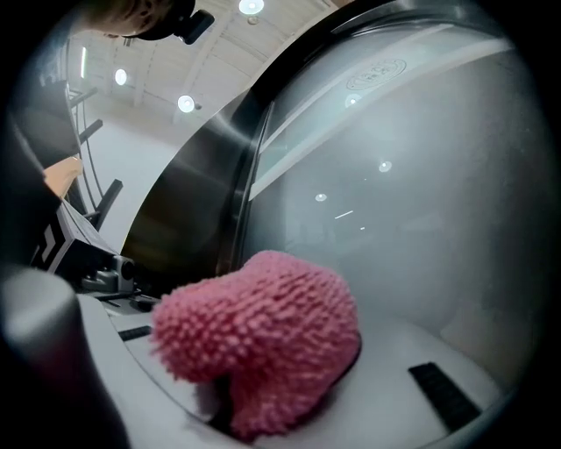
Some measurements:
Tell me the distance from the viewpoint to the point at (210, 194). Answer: 12.8 inches
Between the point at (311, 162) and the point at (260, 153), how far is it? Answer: 10.4 inches
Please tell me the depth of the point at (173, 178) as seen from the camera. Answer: 10.4 inches
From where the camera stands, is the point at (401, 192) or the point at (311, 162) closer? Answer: The point at (401, 192)
